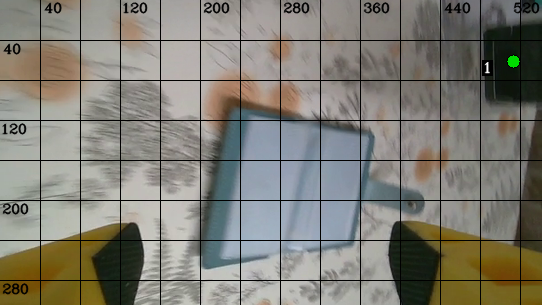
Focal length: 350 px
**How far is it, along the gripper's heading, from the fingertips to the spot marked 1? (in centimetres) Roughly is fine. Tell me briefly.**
That'd be 28 cm.

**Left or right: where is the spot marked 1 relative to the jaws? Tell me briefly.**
Should be right.

